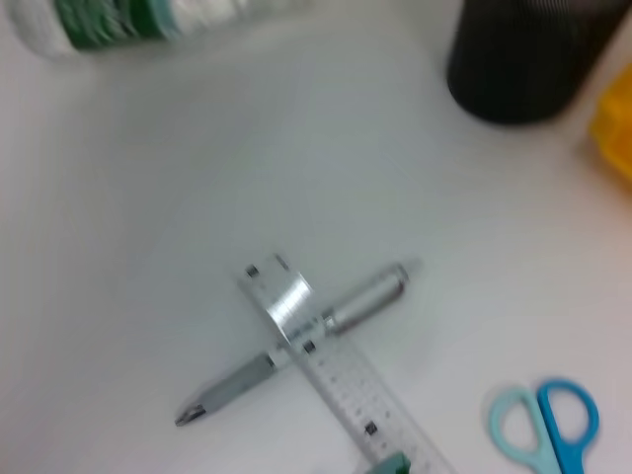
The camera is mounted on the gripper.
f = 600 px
How far is point <348, 287> away from point <274, 160>?
(A) 4.6 centimetres
(B) 8.9 centimetres
(C) 17.2 centimetres
=> B
How far is point <377, 250> away from point <153, 270>?
(A) 12.4 centimetres
(B) 19.1 centimetres
=> A
How far is point <259, 342> away from point <33, 437>?
(A) 6.9 centimetres
(B) 12.3 centimetres
=> B
depth of point <466, 284>
(A) 31.8 centimetres
(B) 50.6 centimetres
(C) 80.6 centimetres
(D) 128.4 centimetres
=> A
What distance is point <348, 287> from the camera at?
(A) 32.1 centimetres
(B) 18.8 centimetres
=> A
Looking at this photo, what's the depth of point <33, 437>?
(A) 30.6 centimetres
(B) 65.7 centimetres
=> A
